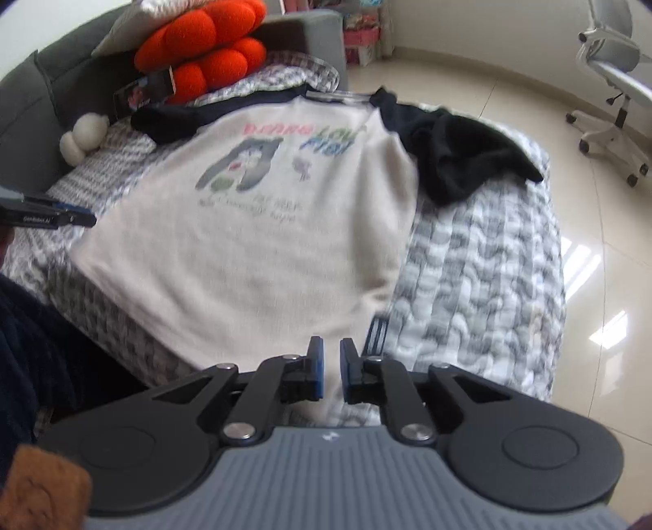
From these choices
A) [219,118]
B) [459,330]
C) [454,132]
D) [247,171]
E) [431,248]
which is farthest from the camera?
[219,118]

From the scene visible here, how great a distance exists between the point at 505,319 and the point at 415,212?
0.432 ft

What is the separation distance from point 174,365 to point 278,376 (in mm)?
205

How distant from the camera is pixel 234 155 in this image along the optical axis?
38.0cm

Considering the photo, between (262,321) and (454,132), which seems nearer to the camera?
(262,321)

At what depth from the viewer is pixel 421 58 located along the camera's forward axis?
169.2 cm

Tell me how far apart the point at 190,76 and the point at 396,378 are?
75.4cm

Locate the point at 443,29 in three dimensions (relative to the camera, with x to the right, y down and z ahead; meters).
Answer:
(0.780, -1.620, 1.433)

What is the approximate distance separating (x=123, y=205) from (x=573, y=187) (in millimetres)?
1351

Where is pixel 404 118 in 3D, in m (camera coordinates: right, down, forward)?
(0.106, -0.211, 0.374)

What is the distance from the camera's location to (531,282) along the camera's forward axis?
22.4 cm

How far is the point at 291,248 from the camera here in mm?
269

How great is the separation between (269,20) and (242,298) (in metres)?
0.823

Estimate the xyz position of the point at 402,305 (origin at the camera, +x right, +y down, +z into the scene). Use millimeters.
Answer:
(57, 27, 227)

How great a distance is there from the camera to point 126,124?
2.084ft

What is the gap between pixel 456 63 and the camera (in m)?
1.583

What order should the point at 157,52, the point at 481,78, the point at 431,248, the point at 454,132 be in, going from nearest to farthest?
1. the point at 431,248
2. the point at 454,132
3. the point at 157,52
4. the point at 481,78

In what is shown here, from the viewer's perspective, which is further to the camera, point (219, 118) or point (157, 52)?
point (157, 52)

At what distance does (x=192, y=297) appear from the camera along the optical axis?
0.252m

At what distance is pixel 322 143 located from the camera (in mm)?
362

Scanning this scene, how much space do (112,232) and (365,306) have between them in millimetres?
336

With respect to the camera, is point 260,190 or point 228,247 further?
point 260,190

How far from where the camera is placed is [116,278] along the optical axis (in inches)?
10.93
